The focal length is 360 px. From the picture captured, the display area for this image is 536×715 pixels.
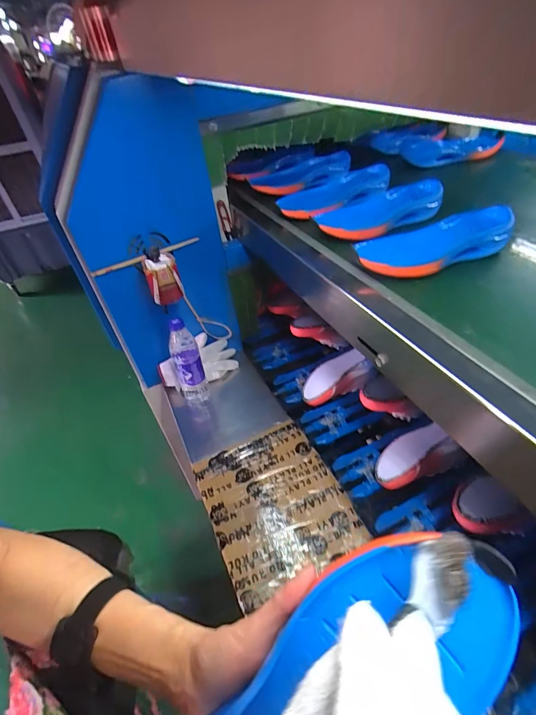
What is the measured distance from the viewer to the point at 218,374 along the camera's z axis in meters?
0.916

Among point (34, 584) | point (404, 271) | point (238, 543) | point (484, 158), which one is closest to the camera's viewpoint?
point (34, 584)

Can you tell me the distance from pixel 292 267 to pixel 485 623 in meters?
0.695

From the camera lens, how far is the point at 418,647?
166 mm

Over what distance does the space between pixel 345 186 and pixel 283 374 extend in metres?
0.464

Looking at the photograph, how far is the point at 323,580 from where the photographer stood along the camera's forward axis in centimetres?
23.0

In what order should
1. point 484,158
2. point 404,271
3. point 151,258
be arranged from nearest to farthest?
point 404,271 < point 151,258 < point 484,158

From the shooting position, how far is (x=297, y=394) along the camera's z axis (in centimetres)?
91.6

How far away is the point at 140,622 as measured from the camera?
27.9 centimetres

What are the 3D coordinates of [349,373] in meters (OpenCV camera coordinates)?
(0.194, 0.037, 0.859)

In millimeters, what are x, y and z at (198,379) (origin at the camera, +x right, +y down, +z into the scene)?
(-159, 50, 825)

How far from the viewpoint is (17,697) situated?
18.7 cm

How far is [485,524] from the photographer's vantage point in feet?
1.802

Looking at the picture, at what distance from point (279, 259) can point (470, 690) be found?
74.0 centimetres

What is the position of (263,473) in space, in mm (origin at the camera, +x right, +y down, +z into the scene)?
(-8, 233, 724)

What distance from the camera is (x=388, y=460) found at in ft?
2.366

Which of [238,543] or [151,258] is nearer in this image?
[238,543]

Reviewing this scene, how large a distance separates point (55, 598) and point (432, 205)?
740 millimetres

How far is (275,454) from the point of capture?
0.754 m

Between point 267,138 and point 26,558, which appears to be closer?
point 26,558

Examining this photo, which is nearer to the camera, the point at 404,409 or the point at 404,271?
the point at 404,271

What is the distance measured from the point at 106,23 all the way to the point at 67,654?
0.823 metres

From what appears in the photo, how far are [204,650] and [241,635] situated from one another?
31 millimetres
